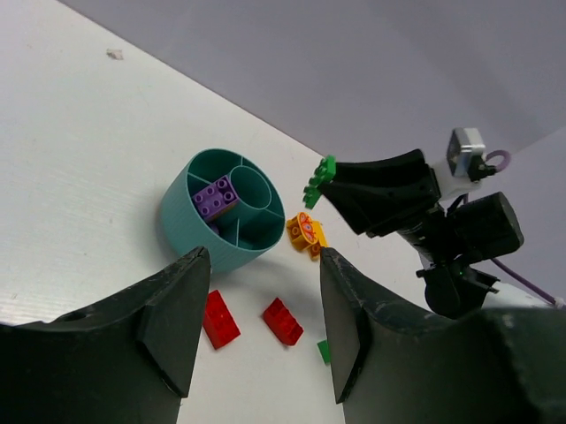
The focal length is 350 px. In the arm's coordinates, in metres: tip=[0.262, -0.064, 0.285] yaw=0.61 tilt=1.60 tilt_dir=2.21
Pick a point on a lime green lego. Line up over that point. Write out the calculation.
Lime green lego: pixel (325, 172)
Going straight down, the gripper lands at: (71, 389)
Gap right in the image ≈ 0.130 m
Gap up in the image ≈ 0.205 m
Image right, in the arm's axes = (cos(yaw), sin(yaw)) = (cos(0.61), sin(0.61)) = (0.820, 0.573)
Image up, in the arm's axes = (-sin(yaw), cos(yaw)) = (-0.573, 0.820)
Move = gap right * image right + gap up * image up = 0.130 * (0.820, 0.573) + 0.205 * (-0.573, 0.820) = (-0.011, 0.243) m
New position = tip + move = (0.262, -0.064) + (-0.011, 0.243) = (0.251, 0.179) m
Length of the move = sqrt((-0.011)^2 + 0.243^2) = 0.243 m
Lined up before moving (within 0.02 m)? 0.243 >= 0.02, so no
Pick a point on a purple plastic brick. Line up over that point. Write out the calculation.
Purple plastic brick: pixel (217, 198)
Going straight down, the gripper lands at: (71, 389)
Gap right in the image ≈ 0.051 m
Gap up in the image ≈ 0.184 m
Image right, in the arm's axes = (cos(yaw), sin(yaw)) = (cos(0.61), sin(0.61)) = (0.820, 0.573)
Image up, in the arm's axes = (-sin(yaw), cos(yaw)) = (-0.573, 0.820)
Move = gap right * image right + gap up * image up = 0.051 * (0.820, 0.573) + 0.184 * (-0.573, 0.820) = (-0.064, 0.180) m
New position = tip + move = (0.262, -0.064) + (-0.064, 0.180) = (0.198, 0.116) m
Length of the move = sqrt((-0.064)^2 + 0.180^2) = 0.191 m
Lined up before moving (within 0.02 m)? 0.191 >= 0.02, so no
